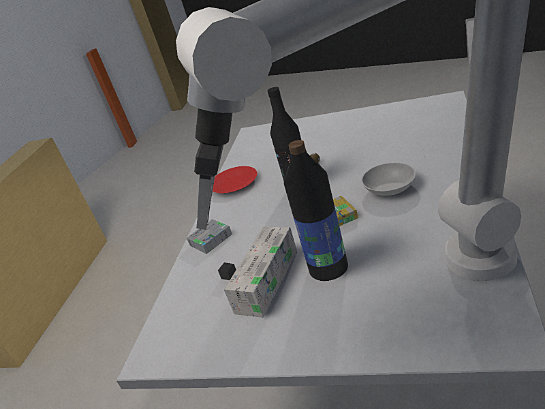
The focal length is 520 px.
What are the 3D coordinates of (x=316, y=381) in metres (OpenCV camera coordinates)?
(0.078, 0.314, 0.917)

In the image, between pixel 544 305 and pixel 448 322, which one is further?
pixel 544 305

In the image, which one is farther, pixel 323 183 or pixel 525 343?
pixel 323 183

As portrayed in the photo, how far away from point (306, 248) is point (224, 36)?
0.558 meters

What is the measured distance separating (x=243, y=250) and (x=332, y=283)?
0.275 metres

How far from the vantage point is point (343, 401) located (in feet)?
5.302

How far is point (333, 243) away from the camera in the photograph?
1.061m

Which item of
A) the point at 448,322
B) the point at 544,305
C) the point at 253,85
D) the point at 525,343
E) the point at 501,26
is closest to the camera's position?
the point at 253,85

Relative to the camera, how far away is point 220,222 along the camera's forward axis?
4.462ft

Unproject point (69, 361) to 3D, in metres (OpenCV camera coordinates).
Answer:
(-0.823, 0.638, 2.095)

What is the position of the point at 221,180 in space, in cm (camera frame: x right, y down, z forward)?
(-15.8, -7.5, 160.4)

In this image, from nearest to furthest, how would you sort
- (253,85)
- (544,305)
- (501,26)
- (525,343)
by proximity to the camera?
1. (253,85)
2. (501,26)
3. (525,343)
4. (544,305)

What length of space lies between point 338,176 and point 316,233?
0.452 metres

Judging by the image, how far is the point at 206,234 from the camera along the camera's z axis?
1328mm

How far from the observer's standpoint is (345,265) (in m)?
1.109

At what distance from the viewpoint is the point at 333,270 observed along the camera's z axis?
1.092 metres

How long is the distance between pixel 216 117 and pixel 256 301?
46.8 cm

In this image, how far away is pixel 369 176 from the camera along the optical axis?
1.368m

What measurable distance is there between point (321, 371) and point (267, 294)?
0.221m

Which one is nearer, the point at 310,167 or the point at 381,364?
the point at 381,364

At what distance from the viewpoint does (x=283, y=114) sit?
4.328 feet

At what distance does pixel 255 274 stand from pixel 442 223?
1.451 feet

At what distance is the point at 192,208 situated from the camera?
2889mm
